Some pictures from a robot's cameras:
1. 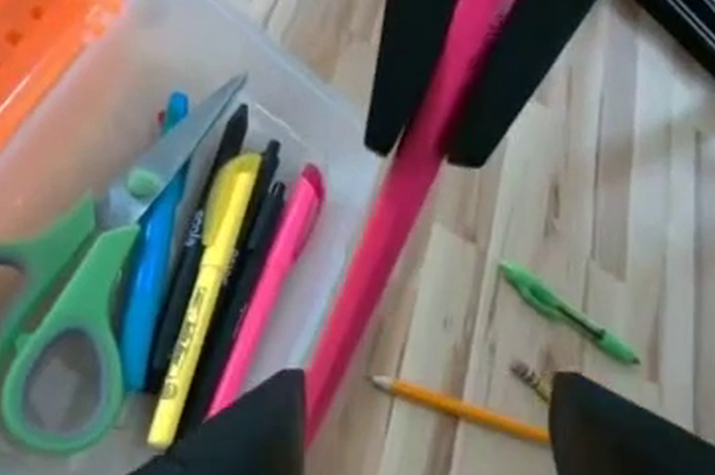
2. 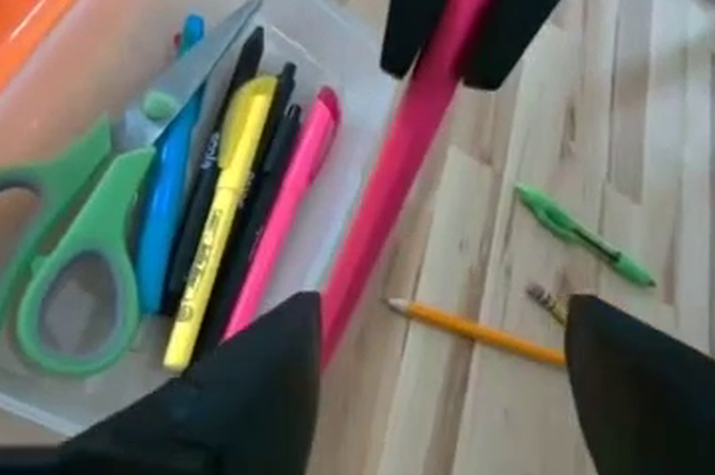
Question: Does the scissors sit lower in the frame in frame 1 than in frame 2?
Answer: Yes

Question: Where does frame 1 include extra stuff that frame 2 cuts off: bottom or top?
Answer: Top

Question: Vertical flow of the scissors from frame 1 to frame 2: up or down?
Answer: Up

